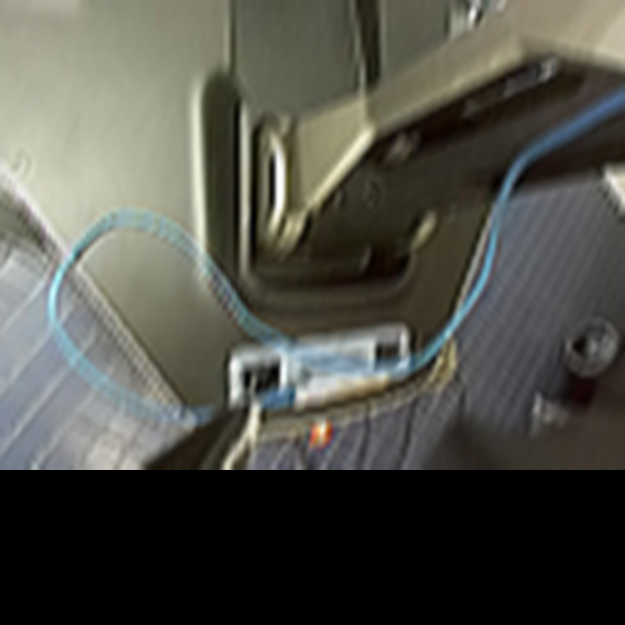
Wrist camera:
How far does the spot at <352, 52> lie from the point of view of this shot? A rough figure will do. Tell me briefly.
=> The spot at <352, 52> is at a depth of 0.60 m.
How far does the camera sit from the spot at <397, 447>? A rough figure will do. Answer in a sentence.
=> Measured from the camera, the spot at <397, 447> is 1.00 m away.
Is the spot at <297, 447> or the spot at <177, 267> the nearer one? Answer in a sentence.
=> Measured from the camera, the closer of the spot at <297, 447> and the spot at <177, 267> is the spot at <177, 267>.
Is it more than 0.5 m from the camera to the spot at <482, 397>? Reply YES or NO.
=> YES
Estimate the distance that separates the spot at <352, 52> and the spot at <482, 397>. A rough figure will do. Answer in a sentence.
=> The segment joining the spot at <352, 52> and the spot at <482, 397> has a length of 0.93 m.
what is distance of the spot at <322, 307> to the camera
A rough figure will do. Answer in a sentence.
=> As far as I can tell, the spot at <322, 307> is 0.49 m from the camera.
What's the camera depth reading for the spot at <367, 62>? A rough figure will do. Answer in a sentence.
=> The range from the camera to the spot at <367, 62> is 0.60 m.
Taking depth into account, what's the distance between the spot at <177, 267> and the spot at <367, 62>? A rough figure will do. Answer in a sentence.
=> Measured point to point, the spot at <177, 267> and the spot at <367, 62> are 0.38 m apart.
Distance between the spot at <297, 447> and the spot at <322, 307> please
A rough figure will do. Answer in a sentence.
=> The spot at <297, 447> and the spot at <322, 307> are 0.50 m apart.
